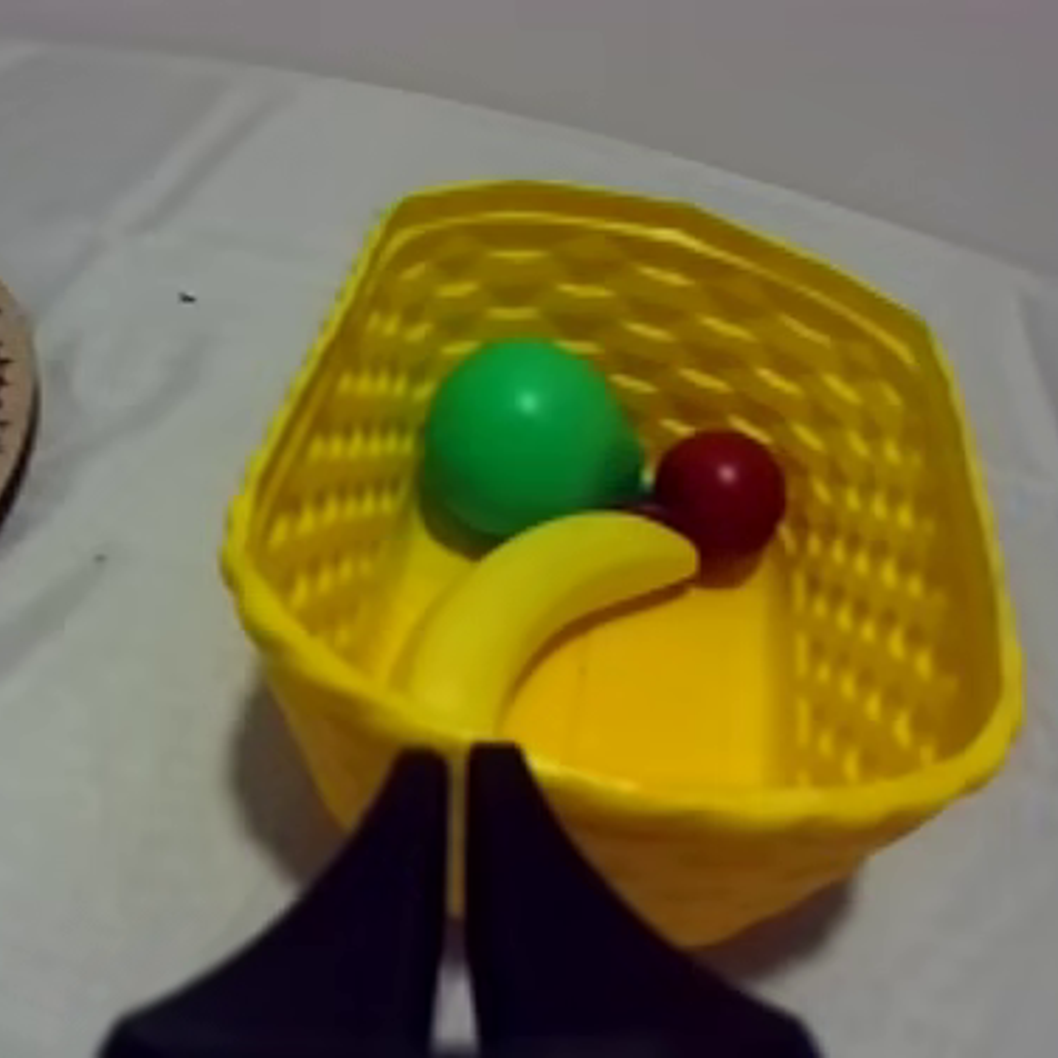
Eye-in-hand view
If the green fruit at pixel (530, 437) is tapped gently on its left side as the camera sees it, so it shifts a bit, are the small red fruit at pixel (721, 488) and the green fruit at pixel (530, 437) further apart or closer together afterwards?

closer together

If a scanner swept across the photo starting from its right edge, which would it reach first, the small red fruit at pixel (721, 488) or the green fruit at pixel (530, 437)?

the small red fruit

